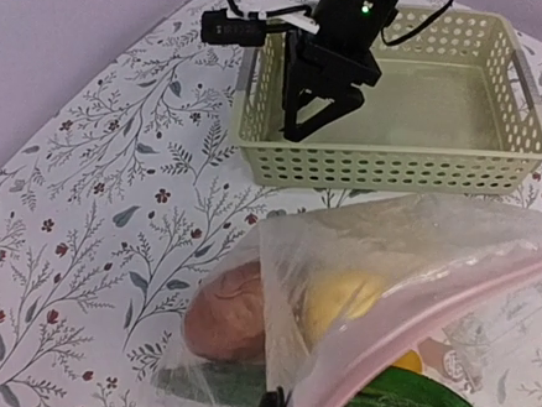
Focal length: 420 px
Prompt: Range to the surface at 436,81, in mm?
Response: 469 mm

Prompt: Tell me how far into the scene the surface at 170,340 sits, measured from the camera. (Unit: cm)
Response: 35.8 cm

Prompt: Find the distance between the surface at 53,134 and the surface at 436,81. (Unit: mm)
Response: 489 mm

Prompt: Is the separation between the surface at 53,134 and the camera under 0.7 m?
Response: Yep

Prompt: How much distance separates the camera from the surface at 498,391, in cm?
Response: 30.1 cm

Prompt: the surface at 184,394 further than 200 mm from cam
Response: Yep

